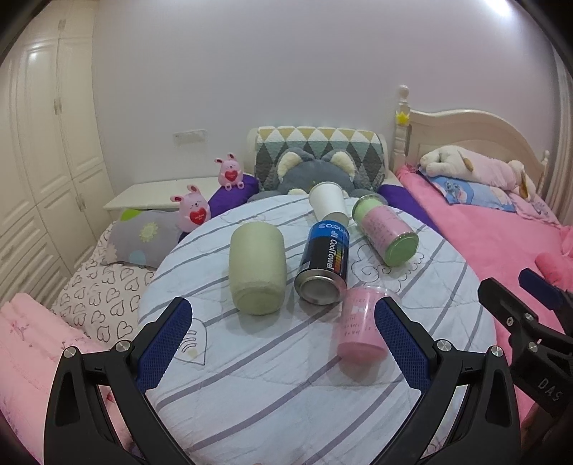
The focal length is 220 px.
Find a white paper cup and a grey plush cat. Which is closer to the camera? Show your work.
White paper cup: pixel (328, 202), depth ≈ 38.1 cm
Grey plush cat: pixel (315, 175), depth ≈ 92.8 cm
Comparison: 38.1 < 92.8
Closer to the camera: white paper cup
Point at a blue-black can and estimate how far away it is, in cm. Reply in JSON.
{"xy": [324, 263], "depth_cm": 24.6}
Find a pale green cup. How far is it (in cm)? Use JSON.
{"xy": [256, 272], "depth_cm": 23.9}
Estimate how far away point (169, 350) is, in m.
0.080
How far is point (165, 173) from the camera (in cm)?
141.2
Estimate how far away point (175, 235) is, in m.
0.933
